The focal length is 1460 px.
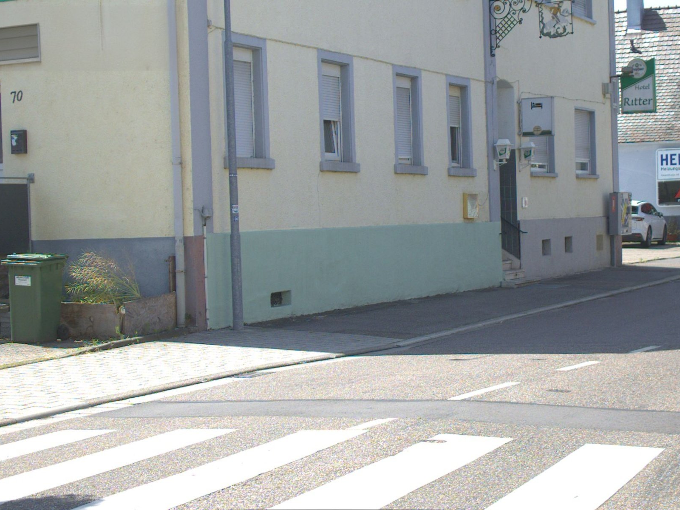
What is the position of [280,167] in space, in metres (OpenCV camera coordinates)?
(-0.82, -1.21, 20.21)

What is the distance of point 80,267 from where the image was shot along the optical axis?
1782 centimetres

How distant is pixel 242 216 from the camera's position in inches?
761

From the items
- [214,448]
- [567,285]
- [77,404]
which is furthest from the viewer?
[567,285]

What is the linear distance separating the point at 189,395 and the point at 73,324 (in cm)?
511

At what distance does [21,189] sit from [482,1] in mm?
11132

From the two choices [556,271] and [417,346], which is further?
[556,271]

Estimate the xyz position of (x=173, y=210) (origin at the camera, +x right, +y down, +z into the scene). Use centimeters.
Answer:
(-214, -57, 1872)

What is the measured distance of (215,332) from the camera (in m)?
18.5

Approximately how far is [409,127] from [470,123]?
2.97 metres

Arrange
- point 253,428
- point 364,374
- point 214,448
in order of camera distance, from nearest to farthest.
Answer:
1. point 214,448
2. point 253,428
3. point 364,374

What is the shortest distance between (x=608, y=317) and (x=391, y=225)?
4.18m

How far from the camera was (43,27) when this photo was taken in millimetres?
19557

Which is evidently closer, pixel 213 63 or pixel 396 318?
pixel 213 63

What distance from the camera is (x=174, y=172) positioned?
1871 cm

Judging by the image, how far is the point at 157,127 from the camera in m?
18.8

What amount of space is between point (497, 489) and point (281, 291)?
1248 centimetres

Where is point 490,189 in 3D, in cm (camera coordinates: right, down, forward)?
(283, -122, 2741)

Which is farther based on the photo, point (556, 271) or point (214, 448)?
point (556, 271)

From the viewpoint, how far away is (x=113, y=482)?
8.48 meters

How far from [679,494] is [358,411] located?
385 cm

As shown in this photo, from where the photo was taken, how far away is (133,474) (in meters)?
8.77

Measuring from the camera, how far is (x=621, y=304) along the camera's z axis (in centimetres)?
2395
